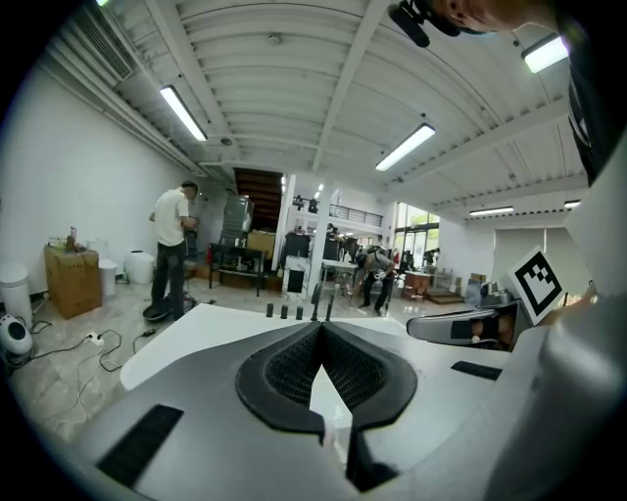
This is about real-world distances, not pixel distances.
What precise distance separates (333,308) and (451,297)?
4.084m

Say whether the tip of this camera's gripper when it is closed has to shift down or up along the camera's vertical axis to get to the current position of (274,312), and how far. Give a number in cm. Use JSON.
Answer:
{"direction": "down", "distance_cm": 91.5}

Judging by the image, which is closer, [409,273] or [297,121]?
[297,121]

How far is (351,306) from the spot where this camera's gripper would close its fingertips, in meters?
3.006

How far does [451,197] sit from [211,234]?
285.30 inches

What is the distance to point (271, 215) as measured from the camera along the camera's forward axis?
4.515 m

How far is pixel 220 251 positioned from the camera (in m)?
2.403

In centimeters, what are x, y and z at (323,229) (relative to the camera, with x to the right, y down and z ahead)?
(11.0, -43.4, 323.9)

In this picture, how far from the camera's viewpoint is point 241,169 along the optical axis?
10.735ft

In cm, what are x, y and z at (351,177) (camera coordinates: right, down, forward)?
(77.6, -172.0, 330.9)

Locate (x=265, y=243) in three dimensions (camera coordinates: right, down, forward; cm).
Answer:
(-114.6, -12.8, 310.6)

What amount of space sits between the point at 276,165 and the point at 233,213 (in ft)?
4.763

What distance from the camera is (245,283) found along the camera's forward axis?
9.502 feet

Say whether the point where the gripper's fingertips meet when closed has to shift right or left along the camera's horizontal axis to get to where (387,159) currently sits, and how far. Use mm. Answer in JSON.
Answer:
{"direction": "right", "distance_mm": 1051}

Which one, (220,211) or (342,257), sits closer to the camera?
(342,257)

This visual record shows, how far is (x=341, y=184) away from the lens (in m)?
3.426

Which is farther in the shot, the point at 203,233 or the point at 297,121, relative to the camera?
the point at 203,233

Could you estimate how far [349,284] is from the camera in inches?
133.21

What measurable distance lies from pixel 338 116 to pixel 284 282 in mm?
2811

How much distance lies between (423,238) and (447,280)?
2.087m

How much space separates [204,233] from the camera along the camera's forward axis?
13.623 feet

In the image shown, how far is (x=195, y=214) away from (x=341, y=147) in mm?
4471

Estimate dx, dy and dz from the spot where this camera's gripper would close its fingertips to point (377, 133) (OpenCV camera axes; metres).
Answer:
(0.892, -1.829, 1.730)

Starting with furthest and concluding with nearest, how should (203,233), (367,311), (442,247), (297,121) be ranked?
(442,247) > (203,233) > (367,311) > (297,121)

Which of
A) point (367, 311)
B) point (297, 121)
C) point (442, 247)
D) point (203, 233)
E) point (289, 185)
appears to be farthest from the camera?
point (442, 247)

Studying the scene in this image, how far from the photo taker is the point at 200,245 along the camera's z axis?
4098mm

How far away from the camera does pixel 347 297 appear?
333.6cm
